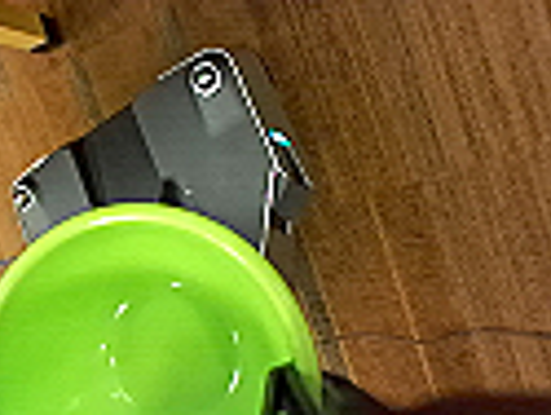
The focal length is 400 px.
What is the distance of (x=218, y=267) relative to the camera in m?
0.169

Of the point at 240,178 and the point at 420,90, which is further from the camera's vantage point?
the point at 420,90

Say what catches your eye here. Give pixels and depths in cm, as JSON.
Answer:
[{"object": "lime green bowl", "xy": [138, 320], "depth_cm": 18.3}]

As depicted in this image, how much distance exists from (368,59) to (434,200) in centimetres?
34.6

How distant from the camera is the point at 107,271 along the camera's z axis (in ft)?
0.571

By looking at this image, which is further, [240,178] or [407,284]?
[407,284]

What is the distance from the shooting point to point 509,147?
86.4cm

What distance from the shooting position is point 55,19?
42.32 inches

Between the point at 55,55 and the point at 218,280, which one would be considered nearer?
the point at 218,280

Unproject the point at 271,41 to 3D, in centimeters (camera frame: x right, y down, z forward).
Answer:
(-1.2, -38.9, 93.7)

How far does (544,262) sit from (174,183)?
2.581 ft

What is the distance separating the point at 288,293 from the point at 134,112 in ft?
2.491

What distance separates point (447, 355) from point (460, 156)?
465mm

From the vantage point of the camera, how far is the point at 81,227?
0.519 feet

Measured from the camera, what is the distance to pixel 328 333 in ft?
3.421

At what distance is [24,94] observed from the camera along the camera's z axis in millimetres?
1155

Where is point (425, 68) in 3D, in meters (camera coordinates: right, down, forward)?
(0.315, -0.295, 0.873)

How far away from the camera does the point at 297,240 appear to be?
3.347ft
